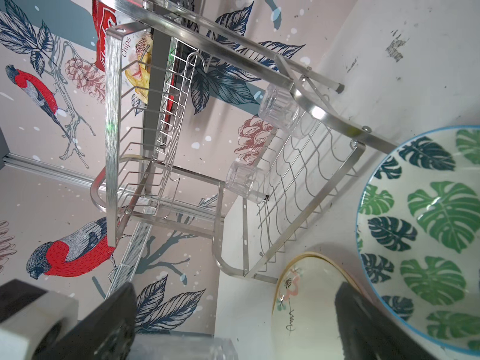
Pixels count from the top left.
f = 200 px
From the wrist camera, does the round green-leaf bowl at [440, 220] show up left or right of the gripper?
right
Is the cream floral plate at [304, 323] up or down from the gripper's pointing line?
down
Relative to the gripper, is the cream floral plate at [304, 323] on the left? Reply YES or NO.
NO
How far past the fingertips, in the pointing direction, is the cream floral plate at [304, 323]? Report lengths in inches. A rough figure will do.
4 inches
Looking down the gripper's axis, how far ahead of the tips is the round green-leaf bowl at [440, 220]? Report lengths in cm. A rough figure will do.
6 centimeters
